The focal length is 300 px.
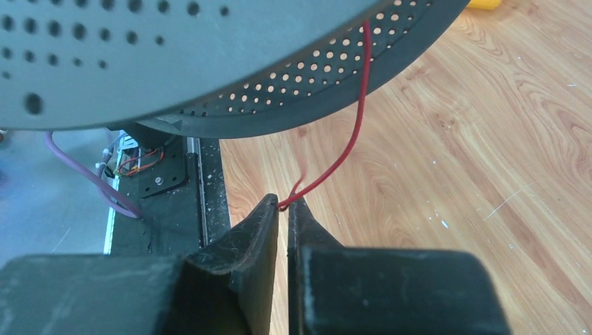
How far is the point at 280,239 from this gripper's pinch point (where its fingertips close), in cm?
18.2

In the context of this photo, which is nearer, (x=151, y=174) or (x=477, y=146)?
(x=477, y=146)

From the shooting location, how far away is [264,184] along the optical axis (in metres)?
0.364

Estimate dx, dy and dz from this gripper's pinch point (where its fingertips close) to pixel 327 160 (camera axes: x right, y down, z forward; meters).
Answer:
(0.047, -0.025, 0.210)

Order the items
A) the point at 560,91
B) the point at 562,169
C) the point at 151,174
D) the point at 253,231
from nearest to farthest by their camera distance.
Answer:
the point at 253,231 → the point at 562,169 → the point at 560,91 → the point at 151,174

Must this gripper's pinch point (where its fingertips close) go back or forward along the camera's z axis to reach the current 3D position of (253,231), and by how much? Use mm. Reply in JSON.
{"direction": "back", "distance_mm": 53}

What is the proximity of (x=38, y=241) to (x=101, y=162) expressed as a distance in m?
0.132

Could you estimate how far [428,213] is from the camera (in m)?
0.293

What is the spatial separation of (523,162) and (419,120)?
0.366 feet

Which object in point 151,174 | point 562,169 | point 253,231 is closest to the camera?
point 253,231

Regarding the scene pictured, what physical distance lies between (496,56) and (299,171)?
11.29 inches

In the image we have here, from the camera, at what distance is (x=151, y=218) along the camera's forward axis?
377 mm

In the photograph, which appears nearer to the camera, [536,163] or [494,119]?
[536,163]

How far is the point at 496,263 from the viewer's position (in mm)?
255

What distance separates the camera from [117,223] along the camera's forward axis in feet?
1.264

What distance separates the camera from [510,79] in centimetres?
35.0

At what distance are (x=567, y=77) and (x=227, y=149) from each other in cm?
41.2

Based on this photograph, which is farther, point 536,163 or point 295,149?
point 295,149

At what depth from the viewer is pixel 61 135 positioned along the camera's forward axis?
53.9cm

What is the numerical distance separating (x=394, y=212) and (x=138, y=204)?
31.9cm

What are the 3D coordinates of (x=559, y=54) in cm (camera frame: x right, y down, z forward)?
(31.5, -13.1, 35.0)

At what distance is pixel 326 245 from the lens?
82 millimetres

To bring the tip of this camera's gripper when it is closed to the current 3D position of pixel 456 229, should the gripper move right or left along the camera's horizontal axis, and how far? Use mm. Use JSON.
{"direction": "right", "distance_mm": 158}

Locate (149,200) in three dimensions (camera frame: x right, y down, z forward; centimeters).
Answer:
(-18.9, 4.6, 39.3)

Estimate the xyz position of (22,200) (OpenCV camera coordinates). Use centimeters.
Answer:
(-42.7, 5.5, 46.8)

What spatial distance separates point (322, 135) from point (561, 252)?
0.254m

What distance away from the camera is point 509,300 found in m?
0.238
